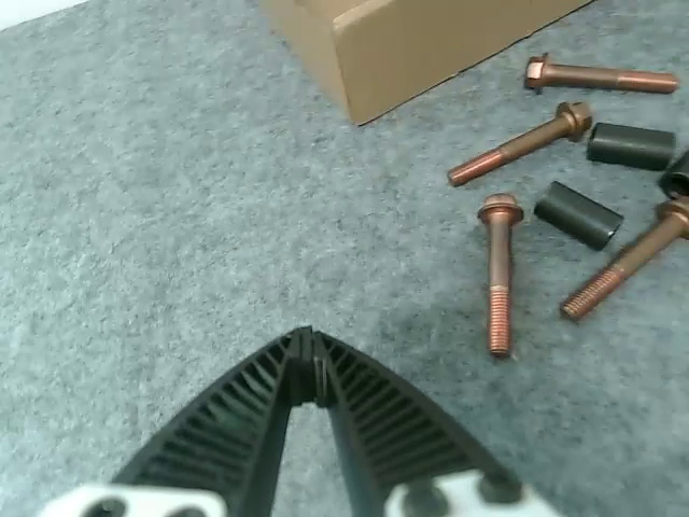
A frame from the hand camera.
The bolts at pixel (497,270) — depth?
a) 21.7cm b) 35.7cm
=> a
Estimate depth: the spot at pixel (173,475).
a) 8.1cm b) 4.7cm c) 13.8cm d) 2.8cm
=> a
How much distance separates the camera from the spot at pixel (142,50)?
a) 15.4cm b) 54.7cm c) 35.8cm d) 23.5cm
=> c
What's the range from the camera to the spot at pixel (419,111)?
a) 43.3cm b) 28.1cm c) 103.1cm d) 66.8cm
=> b
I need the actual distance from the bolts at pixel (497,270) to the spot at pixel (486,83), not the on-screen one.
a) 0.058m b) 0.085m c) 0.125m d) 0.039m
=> c
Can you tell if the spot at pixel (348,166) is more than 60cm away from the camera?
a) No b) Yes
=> a
